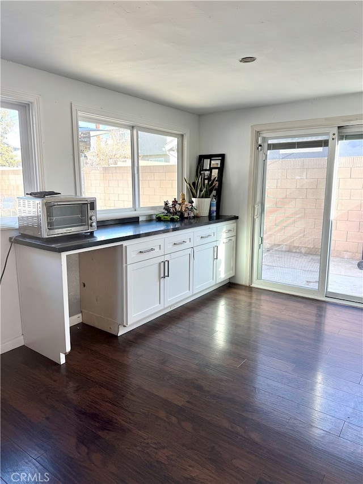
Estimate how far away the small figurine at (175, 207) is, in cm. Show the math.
Edges: (174, 197), (174, 215)
Real size ≈ 21.3 cm
Apparent size = 215 − 197 = 18 px
Focal length ≈ 320 px
Depth = focal length × real size ÷ apparent size = 320 × 21.3 ÷ 18 = 378.7 cm
